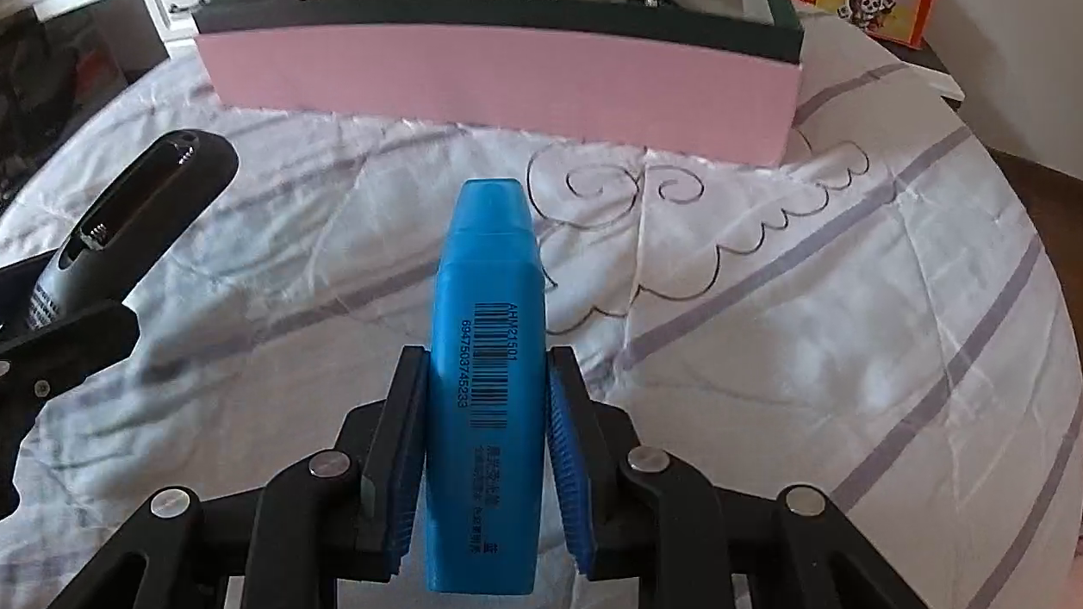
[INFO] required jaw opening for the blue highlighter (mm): 23
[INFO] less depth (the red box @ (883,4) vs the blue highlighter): blue highlighter
